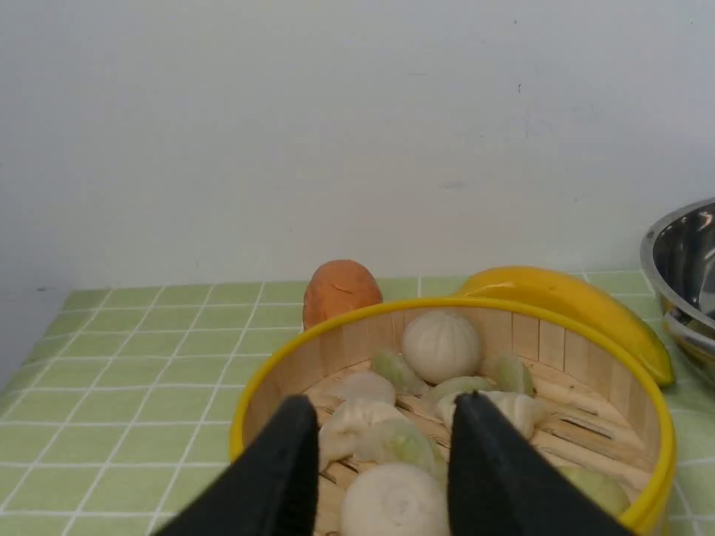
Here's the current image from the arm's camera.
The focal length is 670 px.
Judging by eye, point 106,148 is 57 centimetres from the camera.
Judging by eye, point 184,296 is 61 centimetres from the camera.
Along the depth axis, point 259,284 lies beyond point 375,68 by 10 centimetres.
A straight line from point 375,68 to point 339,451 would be 30 centimetres long.
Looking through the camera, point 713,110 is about 52 centimetres away.
